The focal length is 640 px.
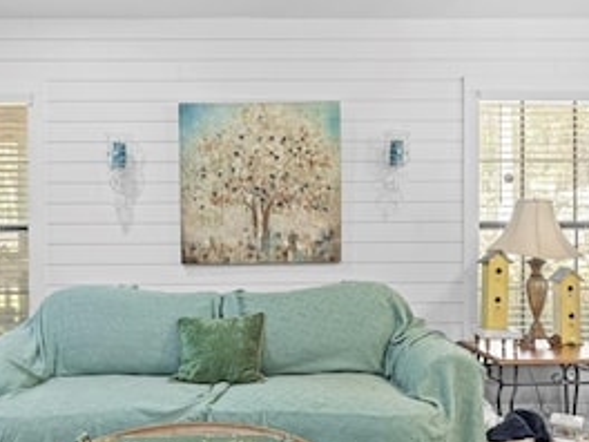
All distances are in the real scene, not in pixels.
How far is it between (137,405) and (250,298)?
0.95m

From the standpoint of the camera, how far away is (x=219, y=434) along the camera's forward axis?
2181mm

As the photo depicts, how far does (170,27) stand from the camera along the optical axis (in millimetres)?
3746

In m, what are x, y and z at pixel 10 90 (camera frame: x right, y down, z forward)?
(-1.65, -0.75, 3.70)

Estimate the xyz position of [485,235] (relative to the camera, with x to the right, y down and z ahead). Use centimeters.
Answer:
(114, 10, 394)

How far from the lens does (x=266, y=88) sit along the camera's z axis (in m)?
3.77

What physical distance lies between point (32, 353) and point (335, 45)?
2365 mm

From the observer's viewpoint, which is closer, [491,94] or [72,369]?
[72,369]

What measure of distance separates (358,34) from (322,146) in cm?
68

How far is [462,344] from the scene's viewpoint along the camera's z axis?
3521 mm

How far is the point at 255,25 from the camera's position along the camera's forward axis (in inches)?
149

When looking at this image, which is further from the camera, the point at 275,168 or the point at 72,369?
the point at 275,168

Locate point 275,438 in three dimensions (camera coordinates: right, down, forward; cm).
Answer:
(-7, 72, 210)

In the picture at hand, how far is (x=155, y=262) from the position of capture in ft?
12.2

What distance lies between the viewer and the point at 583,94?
391cm

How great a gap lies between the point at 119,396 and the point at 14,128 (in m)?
1.89

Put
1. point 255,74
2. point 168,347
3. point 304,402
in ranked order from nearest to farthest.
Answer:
1. point 304,402
2. point 168,347
3. point 255,74

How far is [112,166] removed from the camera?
3.68 metres

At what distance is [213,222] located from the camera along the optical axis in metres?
3.72

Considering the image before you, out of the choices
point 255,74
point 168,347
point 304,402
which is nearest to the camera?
point 304,402

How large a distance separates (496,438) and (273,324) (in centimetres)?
117

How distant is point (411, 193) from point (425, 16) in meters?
1.01
